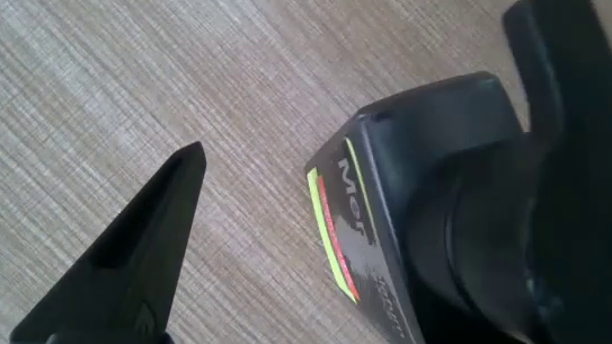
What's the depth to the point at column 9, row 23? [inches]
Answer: 6.7 in
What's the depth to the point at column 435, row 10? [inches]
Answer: 7.2 in
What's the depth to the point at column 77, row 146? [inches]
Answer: 6.7 in
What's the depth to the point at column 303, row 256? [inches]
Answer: 6.9 in
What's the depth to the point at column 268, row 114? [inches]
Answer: 6.9 in
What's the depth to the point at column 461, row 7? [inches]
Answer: 7.2 in
